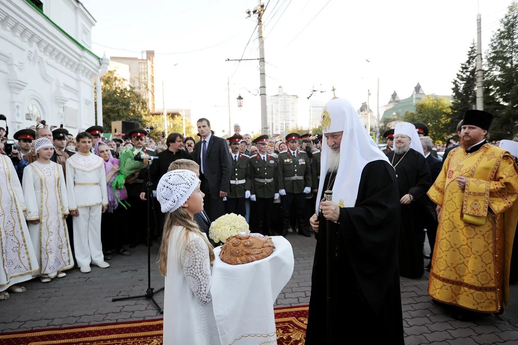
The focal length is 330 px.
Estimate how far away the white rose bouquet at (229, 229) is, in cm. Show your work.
Endpoints: (209, 236), (246, 222)
True span ~ 38.7 cm
Apparent span = sqrt((246 - 209)**2 + (236 - 222)**2) = 40 px
Distance from the camera = focal length * true span / apparent span = 330 * 38.7 / 40 = 319.3 cm
